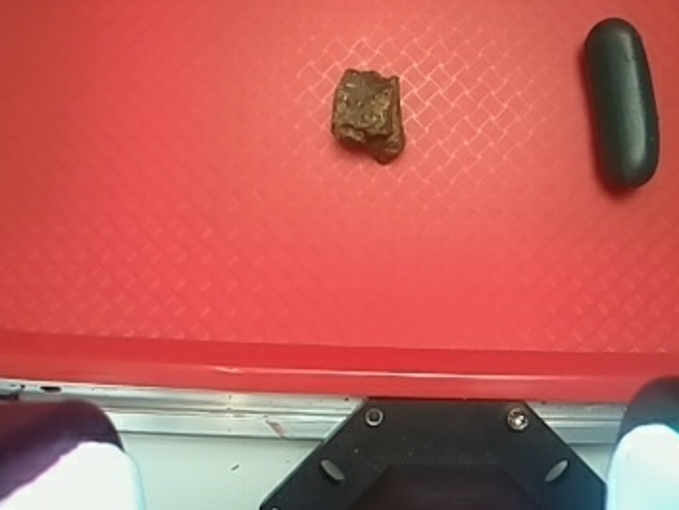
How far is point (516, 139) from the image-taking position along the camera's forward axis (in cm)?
28.7

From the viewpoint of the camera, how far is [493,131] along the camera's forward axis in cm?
28.7

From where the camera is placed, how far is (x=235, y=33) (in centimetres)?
29.6

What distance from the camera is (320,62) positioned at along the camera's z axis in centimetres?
29.3

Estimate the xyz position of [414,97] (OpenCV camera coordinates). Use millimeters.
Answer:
(35, -73, 290)

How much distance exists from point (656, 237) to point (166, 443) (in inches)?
9.63

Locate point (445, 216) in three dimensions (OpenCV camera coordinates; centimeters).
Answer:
(4.8, -1.7, 28.8)

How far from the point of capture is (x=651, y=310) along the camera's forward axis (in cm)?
28.2

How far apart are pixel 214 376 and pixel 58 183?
11.9 centimetres

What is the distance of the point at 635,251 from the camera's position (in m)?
0.283

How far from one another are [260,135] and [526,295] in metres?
0.142

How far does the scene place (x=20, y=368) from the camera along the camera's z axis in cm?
28.8

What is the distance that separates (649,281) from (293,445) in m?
0.178

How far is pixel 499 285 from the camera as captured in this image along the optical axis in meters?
0.286

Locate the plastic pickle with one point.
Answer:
(622, 102)

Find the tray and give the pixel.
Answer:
(154, 335)
